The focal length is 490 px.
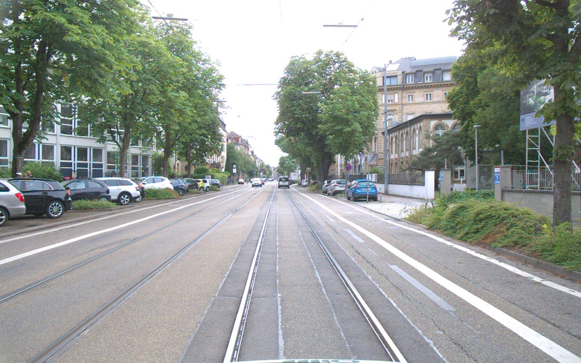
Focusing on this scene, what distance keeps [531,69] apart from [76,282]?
9.51 m

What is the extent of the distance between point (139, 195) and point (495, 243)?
71.9 ft

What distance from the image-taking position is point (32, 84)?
23586mm

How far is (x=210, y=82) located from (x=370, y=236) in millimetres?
37495

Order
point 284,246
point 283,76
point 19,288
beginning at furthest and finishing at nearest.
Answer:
point 283,76 > point 284,246 > point 19,288

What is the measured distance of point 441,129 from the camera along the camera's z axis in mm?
52723

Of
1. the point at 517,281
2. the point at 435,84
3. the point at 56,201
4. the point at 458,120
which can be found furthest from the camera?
the point at 435,84

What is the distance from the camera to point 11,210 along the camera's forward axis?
15229 mm

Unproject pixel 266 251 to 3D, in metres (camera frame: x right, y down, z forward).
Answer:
(-0.60, 1.43, 10.06)

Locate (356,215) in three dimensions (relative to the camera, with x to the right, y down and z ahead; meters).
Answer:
(2.59, 1.49, 20.72)

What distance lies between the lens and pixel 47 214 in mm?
17925

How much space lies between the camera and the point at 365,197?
3395cm

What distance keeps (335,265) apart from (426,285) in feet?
6.78

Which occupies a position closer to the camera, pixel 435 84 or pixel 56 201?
pixel 56 201

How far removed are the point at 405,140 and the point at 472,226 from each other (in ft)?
161

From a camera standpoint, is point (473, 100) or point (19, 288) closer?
point (19, 288)

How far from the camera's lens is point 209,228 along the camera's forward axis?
14.8m

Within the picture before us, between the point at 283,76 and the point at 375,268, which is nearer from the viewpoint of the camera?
the point at 375,268

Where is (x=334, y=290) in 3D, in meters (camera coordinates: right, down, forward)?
(0.54, 1.46, 6.67)

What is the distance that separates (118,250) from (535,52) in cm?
970

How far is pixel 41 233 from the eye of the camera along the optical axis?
14005mm

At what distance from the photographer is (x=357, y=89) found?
5719 centimetres

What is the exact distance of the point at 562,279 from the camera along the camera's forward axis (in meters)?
8.01
